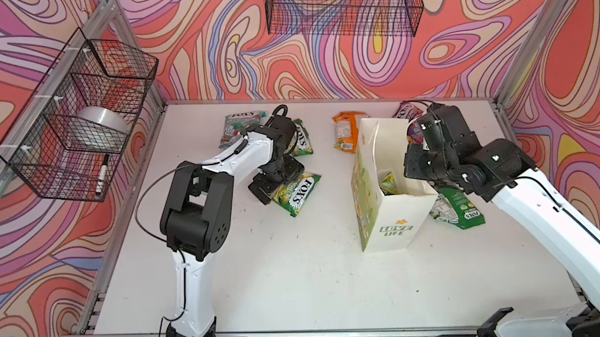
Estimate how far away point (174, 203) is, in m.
0.552
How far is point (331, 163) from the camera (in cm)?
109.7
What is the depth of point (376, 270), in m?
0.875
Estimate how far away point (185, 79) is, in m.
1.209
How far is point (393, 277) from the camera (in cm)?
86.1
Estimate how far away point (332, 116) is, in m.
1.178
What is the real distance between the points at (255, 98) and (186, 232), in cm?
77.7
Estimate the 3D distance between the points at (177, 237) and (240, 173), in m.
0.143
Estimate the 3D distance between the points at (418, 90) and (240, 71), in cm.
62.1
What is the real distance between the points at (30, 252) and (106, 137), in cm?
26.4
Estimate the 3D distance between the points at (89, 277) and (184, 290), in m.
0.452
